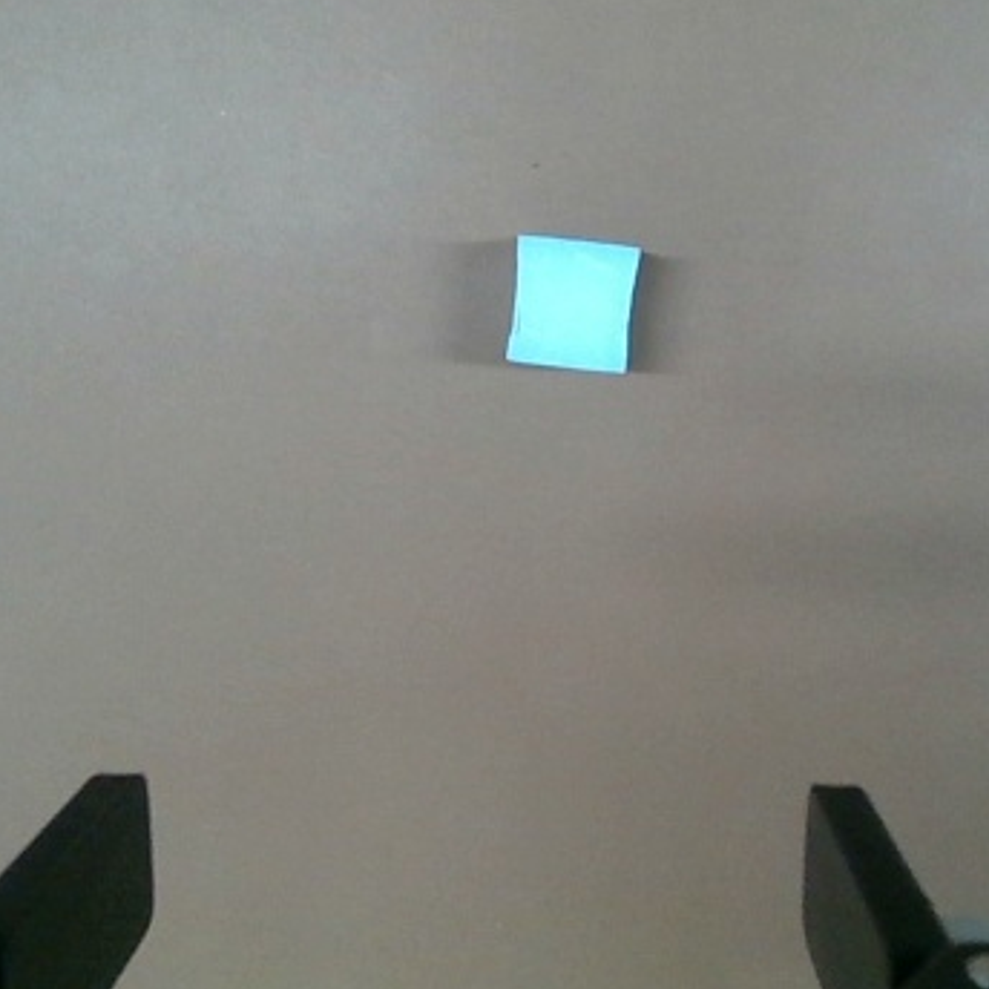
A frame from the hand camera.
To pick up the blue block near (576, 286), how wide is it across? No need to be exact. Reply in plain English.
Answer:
Approximately 0.06 m.
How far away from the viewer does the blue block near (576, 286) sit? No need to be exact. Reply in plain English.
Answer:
Around 0.56 m.
